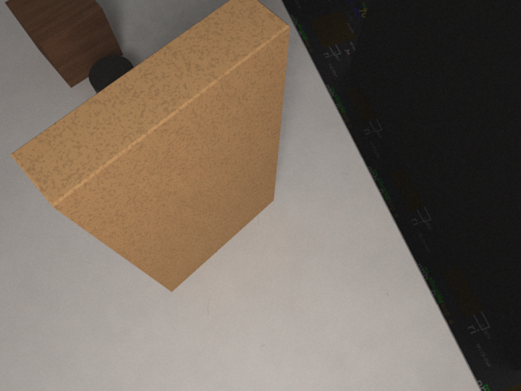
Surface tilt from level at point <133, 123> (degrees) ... 0 degrees
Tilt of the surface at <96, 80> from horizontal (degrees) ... 0 degrees
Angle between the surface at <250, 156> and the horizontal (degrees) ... 90 degrees
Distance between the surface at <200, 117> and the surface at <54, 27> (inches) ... 10.5 inches
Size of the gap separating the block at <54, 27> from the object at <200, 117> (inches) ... 7.6 inches
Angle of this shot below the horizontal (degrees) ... 69 degrees
